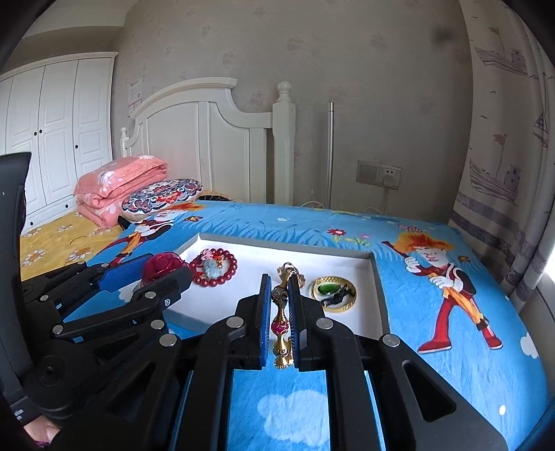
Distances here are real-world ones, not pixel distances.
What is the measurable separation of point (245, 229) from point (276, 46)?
2.804 feet

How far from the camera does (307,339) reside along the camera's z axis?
7.1 centimetres

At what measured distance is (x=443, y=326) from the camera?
0.624 feet

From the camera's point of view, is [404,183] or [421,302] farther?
[404,183]

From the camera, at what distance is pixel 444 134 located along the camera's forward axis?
1.835 feet

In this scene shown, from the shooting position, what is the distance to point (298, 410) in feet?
0.433

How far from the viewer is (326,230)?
43.9 centimetres

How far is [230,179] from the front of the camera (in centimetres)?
100.0

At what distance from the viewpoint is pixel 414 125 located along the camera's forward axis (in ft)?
1.996

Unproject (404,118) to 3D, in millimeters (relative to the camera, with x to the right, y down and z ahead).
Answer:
(466, -413, 615)

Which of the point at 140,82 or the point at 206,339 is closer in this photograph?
the point at 206,339

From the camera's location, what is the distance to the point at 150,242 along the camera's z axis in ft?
1.266

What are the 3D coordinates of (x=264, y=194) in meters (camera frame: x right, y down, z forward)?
(-0.068, -0.156, 0.952)

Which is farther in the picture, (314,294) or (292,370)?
(314,294)

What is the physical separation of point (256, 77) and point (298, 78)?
8.05 inches

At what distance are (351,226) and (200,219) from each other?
1.136ft

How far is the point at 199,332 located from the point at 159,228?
0.327 m

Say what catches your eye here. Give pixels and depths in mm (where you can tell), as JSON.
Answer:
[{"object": "tray", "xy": [376, 277], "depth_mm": 253}, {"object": "gold bracelet", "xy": [281, 312]}]
